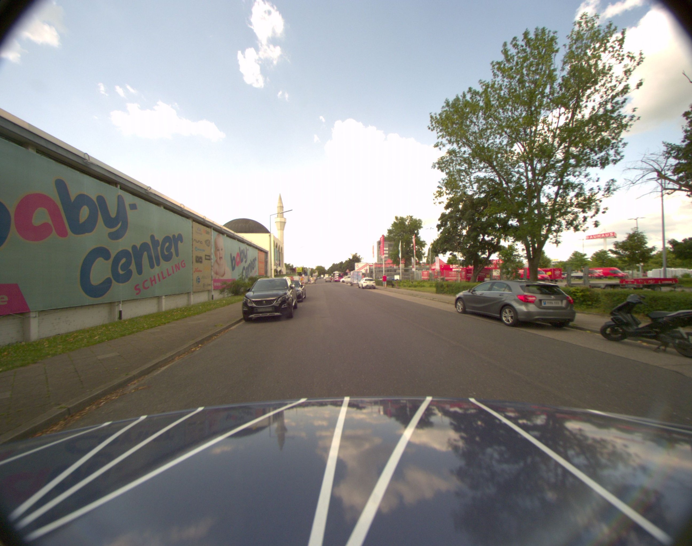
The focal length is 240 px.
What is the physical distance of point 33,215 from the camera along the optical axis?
8.99 meters

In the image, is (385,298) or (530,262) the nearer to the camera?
(385,298)

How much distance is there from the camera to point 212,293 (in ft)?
78.4

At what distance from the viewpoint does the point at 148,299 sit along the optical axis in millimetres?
15329

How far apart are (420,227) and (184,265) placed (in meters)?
71.8

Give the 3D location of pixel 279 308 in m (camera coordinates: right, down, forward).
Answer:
(-2.44, 1.16, 8.66)

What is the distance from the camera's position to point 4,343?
27.4 ft

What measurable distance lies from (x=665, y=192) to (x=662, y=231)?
22.6m

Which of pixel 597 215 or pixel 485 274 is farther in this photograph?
pixel 485 274

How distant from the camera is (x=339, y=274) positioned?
76.8m

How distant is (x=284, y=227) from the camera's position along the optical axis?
75.6 m

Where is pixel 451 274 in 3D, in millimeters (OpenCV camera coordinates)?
(18933, -212, 44295)

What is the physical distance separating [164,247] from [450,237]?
2544cm

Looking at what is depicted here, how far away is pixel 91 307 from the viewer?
11.5 meters

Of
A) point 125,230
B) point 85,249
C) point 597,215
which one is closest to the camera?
point 85,249

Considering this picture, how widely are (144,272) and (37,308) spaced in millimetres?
5767

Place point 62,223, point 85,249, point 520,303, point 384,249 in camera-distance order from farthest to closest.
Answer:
point 384,249 > point 85,249 > point 62,223 > point 520,303

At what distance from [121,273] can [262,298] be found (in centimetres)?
998

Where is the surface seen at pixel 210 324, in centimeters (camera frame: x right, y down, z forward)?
(-495, 178, 877)

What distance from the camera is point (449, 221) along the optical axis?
2769cm

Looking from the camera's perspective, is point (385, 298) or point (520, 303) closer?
point (520, 303)

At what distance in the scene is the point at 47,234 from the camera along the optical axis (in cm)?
947

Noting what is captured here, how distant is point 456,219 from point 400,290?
32.8 feet
